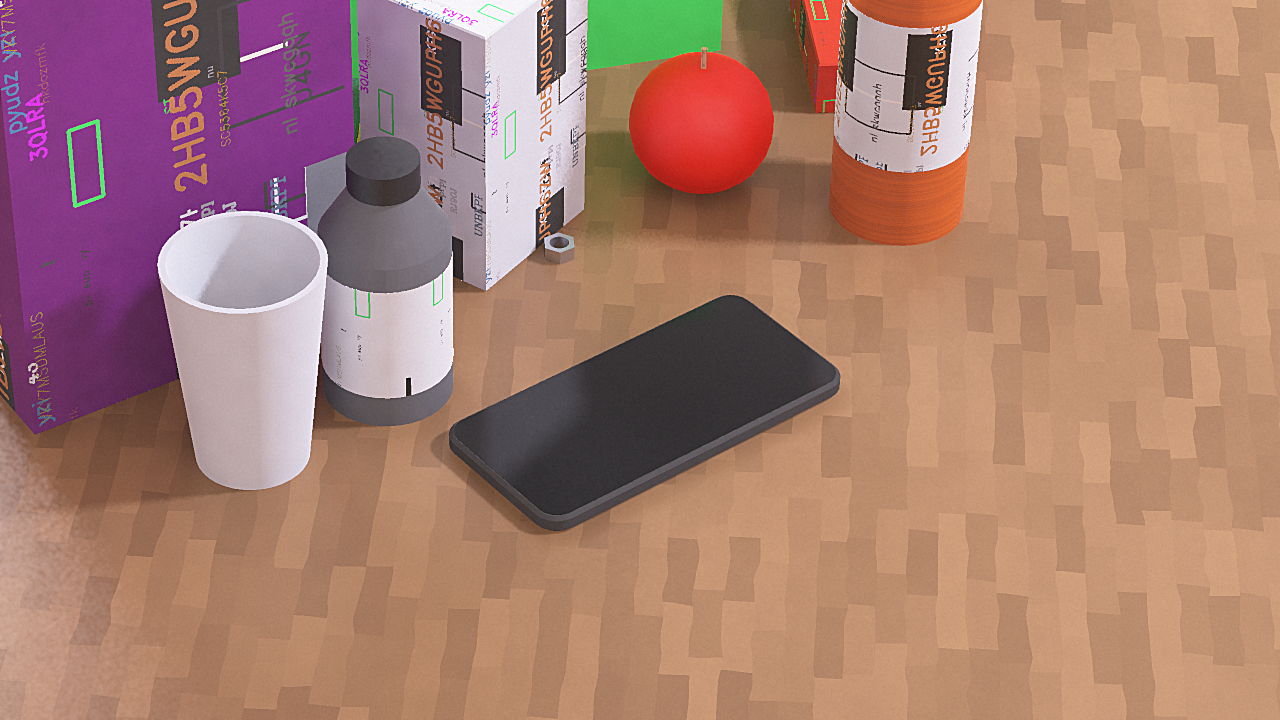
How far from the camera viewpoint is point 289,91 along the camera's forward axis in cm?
153.4

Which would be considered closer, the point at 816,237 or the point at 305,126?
the point at 305,126

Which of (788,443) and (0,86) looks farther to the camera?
(788,443)

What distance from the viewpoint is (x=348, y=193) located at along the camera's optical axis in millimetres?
1519

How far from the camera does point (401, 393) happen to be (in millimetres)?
1555

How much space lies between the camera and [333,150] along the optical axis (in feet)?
5.14

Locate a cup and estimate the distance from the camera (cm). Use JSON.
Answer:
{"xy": [246, 341], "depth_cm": 147.2}

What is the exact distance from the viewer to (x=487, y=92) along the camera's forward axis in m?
1.57

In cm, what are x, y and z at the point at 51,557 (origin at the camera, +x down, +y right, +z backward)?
(7.8, -23.3, -149.6)

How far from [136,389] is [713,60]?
30.0 centimetres

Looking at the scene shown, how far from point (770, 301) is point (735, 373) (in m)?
0.06

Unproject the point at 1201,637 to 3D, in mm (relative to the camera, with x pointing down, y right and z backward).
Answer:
(108, 219, -1475)

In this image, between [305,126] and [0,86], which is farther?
[305,126]

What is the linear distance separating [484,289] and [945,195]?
207 millimetres

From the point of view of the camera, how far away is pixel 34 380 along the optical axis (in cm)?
153.7

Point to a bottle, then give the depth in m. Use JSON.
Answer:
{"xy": [387, 290], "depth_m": 1.520}

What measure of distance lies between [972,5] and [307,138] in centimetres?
28.9

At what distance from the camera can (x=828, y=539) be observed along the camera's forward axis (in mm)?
1516

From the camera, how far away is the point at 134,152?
4.930 feet
